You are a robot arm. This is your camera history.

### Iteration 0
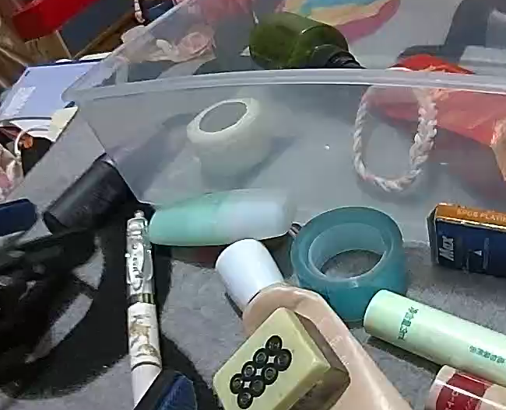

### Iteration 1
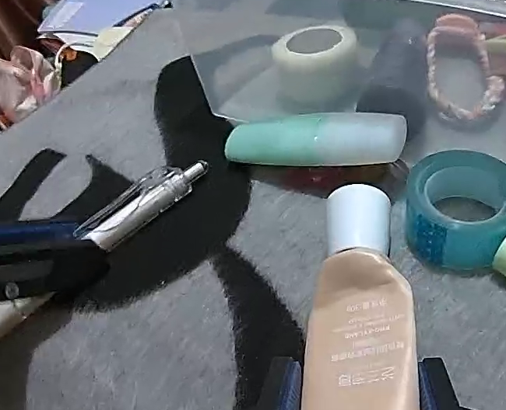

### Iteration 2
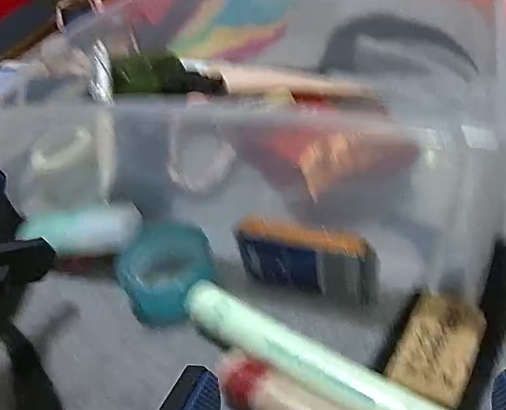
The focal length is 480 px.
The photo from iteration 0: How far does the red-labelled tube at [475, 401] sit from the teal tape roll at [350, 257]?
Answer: 8.0 centimetres
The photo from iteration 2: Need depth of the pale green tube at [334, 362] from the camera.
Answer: 14.1 centimetres

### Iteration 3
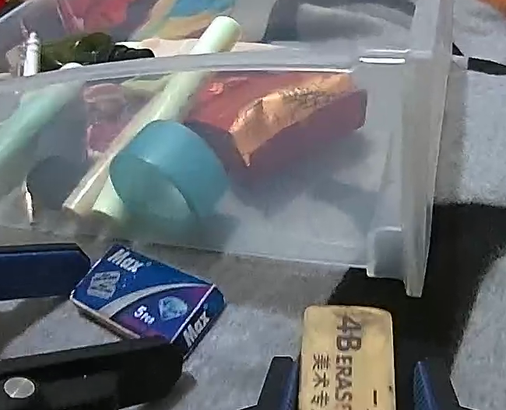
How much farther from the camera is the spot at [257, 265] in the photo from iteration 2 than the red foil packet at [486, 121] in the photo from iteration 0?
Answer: 6.7 centimetres
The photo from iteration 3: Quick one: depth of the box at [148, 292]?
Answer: 14.8 centimetres
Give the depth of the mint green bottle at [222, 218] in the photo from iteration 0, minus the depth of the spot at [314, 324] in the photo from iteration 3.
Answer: 6.2 centimetres
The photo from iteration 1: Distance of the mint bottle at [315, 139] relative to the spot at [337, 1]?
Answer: 4.9 centimetres
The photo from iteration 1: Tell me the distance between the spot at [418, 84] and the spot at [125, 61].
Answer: 22.4 centimetres
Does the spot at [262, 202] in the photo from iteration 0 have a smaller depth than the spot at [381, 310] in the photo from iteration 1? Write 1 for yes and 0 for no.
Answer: 0
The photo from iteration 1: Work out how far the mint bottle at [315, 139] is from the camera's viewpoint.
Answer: 16.7 centimetres
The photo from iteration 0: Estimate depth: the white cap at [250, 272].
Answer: 16.4 centimetres
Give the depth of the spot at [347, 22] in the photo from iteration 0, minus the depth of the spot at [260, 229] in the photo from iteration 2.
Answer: 11.0 centimetres
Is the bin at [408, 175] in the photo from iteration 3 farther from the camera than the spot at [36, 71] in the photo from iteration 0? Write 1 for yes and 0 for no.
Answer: 0
